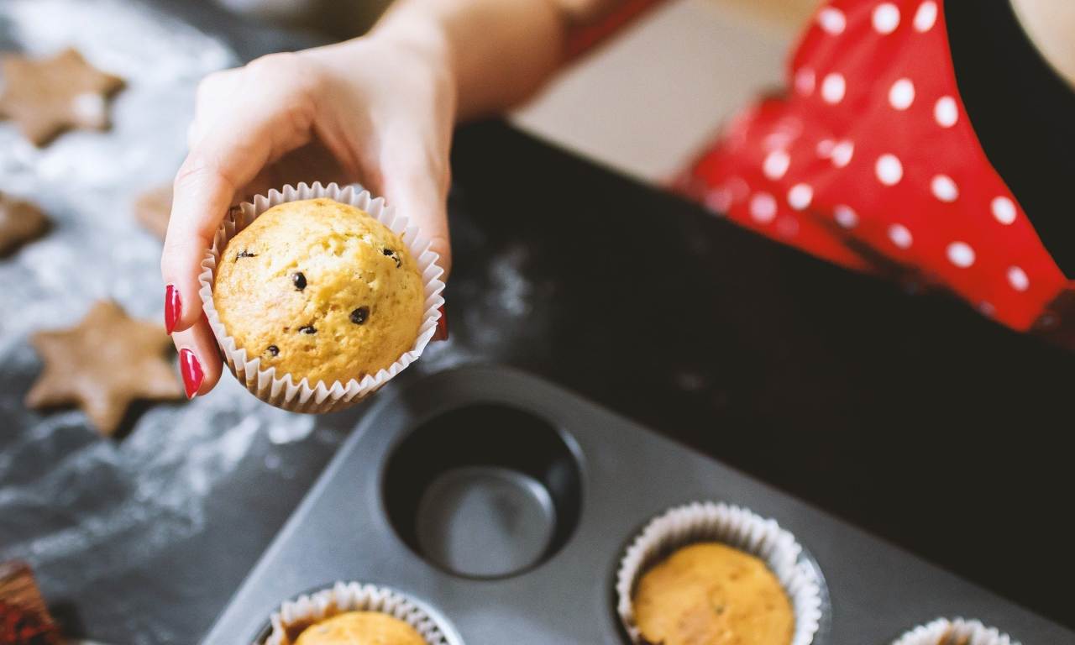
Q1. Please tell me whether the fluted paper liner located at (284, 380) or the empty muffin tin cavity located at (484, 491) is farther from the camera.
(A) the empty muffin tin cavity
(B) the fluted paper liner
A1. (A) the empty muffin tin cavity

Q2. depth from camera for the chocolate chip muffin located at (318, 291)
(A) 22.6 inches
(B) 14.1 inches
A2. (B) 14.1 inches

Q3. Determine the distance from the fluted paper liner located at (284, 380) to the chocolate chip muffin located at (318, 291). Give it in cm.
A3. 2.9 centimeters

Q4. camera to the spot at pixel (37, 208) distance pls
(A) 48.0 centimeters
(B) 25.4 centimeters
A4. (A) 48.0 centimeters

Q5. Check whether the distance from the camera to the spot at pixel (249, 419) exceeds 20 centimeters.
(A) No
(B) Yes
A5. (B) Yes

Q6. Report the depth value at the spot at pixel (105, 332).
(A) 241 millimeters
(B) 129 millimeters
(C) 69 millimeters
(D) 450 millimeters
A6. (D) 450 millimeters

